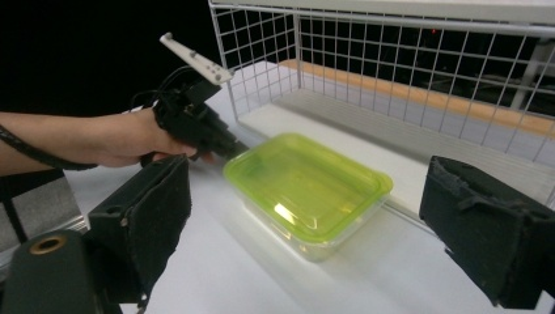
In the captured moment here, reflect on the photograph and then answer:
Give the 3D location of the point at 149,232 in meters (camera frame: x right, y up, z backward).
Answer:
(-0.031, -0.018, -0.069)

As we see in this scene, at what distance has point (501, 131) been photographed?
0.386 meters

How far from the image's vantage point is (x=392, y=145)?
1.219 ft

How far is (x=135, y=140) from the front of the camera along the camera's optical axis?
331 millimetres

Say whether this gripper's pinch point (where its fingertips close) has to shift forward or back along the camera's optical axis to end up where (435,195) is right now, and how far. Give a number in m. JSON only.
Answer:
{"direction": "back", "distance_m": 0.027}

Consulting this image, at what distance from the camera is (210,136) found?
0.334 metres

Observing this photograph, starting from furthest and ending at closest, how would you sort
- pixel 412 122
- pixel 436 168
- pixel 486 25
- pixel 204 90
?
1. pixel 412 122
2. pixel 204 90
3. pixel 486 25
4. pixel 436 168

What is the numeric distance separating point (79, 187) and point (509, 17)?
0.487m

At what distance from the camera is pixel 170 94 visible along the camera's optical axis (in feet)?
1.066

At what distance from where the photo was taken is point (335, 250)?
0.271m

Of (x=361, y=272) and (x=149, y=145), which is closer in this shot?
(x=361, y=272)

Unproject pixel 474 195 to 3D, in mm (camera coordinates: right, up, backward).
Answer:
(49, -10, -71)

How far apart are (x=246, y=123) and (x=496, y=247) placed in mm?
417

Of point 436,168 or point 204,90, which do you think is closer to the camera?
point 436,168

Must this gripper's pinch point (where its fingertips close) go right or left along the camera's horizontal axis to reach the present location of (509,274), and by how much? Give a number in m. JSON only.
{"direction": "right", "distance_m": 0.043}

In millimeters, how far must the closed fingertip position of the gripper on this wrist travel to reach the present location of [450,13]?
170

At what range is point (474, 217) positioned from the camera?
2.80 inches

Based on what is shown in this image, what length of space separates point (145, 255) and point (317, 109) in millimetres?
432

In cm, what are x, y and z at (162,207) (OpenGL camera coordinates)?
(-3.0, -1.4, -7.6)

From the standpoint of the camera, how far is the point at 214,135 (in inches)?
13.31

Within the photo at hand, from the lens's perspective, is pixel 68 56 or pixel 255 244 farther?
pixel 68 56

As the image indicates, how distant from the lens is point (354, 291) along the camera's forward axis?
0.237 meters

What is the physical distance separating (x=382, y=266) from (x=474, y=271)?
19.8cm

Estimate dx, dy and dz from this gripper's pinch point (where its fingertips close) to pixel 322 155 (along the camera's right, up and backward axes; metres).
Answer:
(0.043, 0.008, -0.214)

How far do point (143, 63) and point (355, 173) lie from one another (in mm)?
945

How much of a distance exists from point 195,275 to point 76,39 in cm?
94.1

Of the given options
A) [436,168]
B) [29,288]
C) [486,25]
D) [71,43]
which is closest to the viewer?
[29,288]
